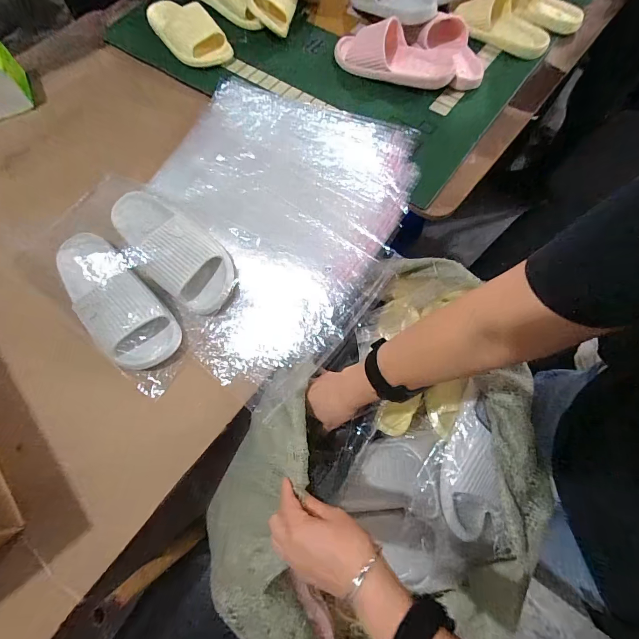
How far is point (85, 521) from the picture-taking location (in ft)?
1.470

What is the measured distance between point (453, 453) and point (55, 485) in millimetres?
555

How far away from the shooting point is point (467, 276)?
54.0 cm

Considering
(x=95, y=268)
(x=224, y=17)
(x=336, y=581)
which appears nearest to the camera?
(x=336, y=581)

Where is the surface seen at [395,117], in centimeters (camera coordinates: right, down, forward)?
(15.5, -41.0, 68.6)

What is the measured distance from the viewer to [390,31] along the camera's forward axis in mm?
721

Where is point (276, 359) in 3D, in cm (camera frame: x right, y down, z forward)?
(-6.3, 5.9, 49.9)

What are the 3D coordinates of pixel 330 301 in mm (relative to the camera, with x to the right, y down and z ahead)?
(16, -27, 514)

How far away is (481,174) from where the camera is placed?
0.649 meters

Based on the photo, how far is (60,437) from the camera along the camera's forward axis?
1.592 ft

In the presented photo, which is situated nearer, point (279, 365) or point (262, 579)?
point (262, 579)

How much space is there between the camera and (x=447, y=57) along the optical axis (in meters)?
0.728

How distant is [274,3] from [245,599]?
107.8 cm

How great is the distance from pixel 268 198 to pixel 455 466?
1.655ft

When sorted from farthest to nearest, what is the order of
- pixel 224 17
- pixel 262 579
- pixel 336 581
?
pixel 224 17
pixel 262 579
pixel 336 581

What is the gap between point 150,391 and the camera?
495 mm

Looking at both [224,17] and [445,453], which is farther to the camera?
[224,17]

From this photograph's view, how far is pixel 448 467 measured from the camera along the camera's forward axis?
473mm

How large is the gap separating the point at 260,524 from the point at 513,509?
1.073ft

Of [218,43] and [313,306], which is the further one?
[218,43]

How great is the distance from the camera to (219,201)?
0.579 metres

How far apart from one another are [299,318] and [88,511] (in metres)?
0.385

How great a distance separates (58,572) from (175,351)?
0.301 meters
